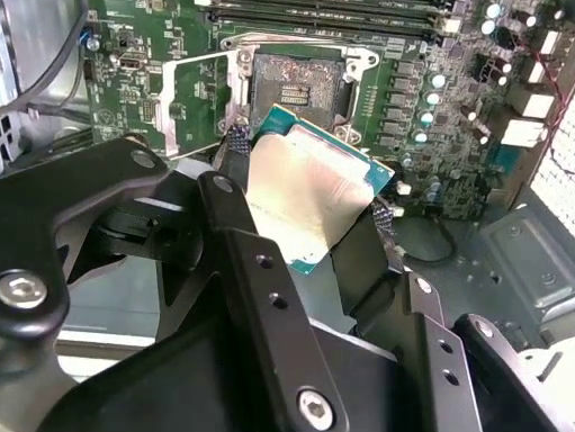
the cpu cover at column 195, row 106 depth estimate = 30.9 centimeters
the point at column 555, row 403 depth estimate = 9.7 centimeters
the point at column 547, row 266 depth estimate = 26.2 centimeters
the point at column 431, row 118 depth estimate = 30.9 centimeters
